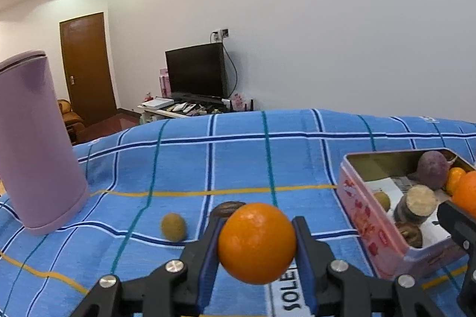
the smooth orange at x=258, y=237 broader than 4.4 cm no
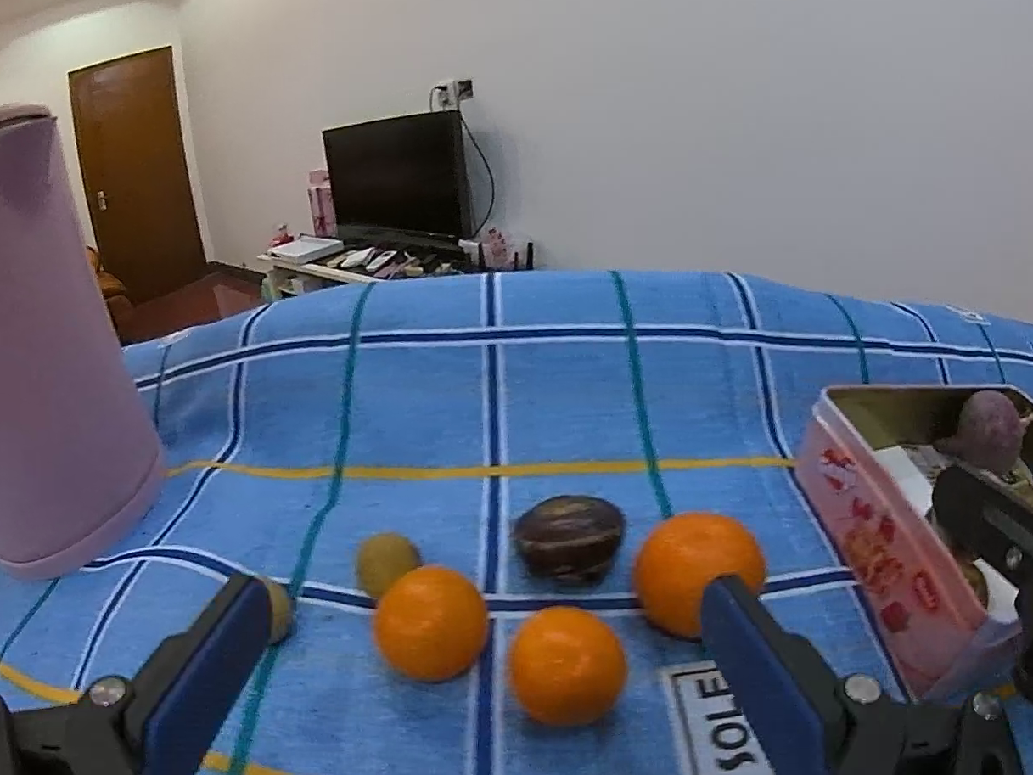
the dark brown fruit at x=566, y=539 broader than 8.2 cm no
